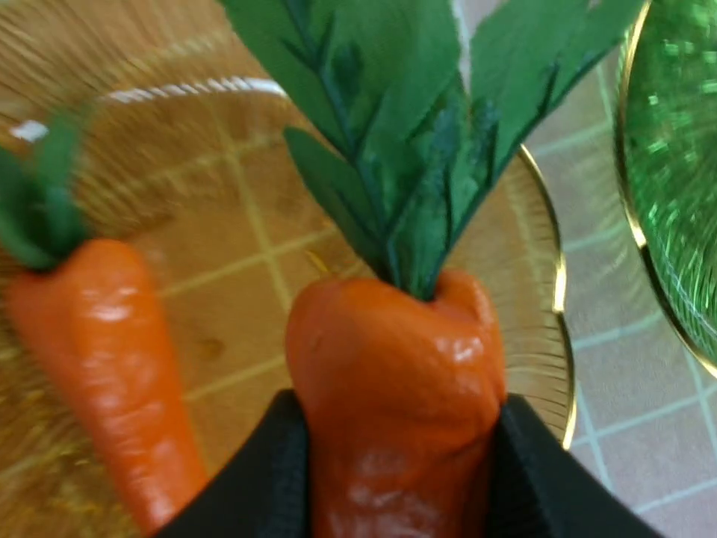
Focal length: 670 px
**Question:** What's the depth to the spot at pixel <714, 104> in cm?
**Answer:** 27.9

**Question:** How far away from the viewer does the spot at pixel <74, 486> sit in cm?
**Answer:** 24.8

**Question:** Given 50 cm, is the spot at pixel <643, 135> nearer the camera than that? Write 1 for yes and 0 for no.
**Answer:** 1

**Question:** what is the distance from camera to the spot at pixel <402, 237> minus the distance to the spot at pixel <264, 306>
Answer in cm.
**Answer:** -14.0

